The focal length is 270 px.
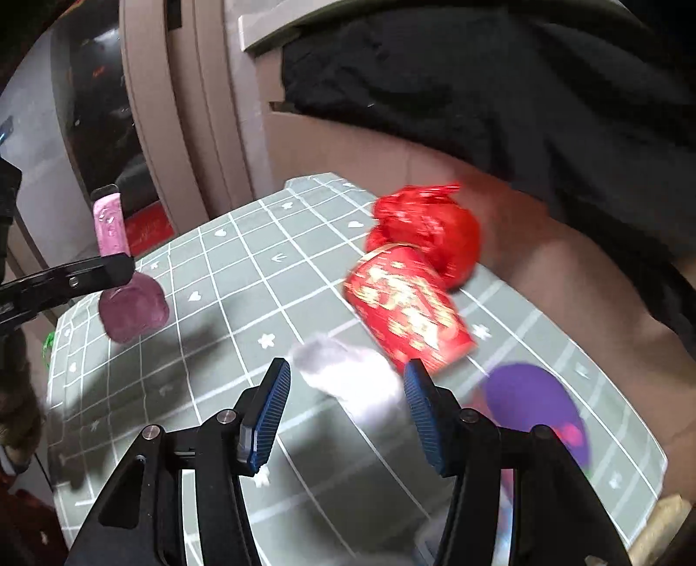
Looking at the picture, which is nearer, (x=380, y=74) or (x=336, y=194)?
(x=380, y=74)

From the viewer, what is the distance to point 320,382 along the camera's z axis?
0.175 m

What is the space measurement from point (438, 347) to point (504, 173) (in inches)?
6.28

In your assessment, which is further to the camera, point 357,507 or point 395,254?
point 395,254

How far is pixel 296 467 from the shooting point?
140 millimetres

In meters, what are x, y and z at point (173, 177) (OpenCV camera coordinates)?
(-0.452, -0.305, 0.546)

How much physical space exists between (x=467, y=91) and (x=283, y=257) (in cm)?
24.1

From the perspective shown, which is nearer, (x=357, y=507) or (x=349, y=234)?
(x=357, y=507)

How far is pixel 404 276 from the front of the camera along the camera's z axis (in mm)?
164

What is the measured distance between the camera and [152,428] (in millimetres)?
61

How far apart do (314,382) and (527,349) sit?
0.174 meters

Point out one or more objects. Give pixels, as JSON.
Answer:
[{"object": "white tissue wad", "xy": [348, 370]}]

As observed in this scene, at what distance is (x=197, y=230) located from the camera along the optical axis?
0.327 meters

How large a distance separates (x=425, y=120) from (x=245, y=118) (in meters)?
0.541

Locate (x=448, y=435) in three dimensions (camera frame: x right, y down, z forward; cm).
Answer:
(3.1, 4.3, 6.9)

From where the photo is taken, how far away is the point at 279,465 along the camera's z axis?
0.141m

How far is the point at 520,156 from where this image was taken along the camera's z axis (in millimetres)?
130

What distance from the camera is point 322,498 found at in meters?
0.126
